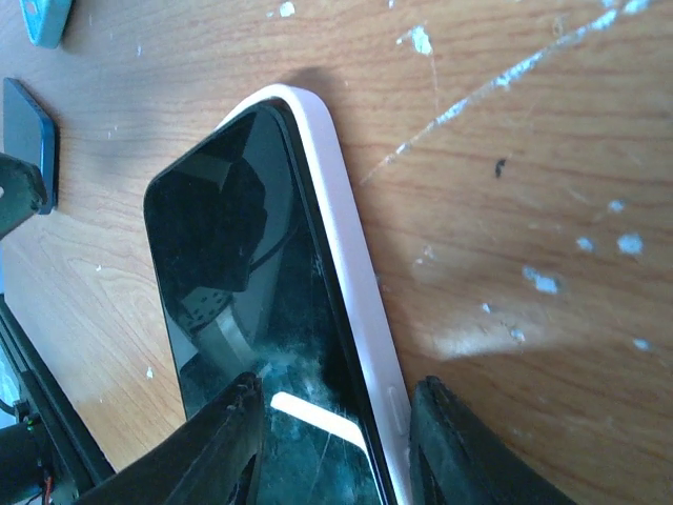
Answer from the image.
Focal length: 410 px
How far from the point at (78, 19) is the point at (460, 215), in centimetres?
26.0 cm
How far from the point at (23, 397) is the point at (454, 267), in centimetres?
49.7 cm
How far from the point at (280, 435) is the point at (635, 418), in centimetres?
8.2 cm
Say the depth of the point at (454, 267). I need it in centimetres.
8.9 cm
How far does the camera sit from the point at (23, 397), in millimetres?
415 mm
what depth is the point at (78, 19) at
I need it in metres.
0.234 m
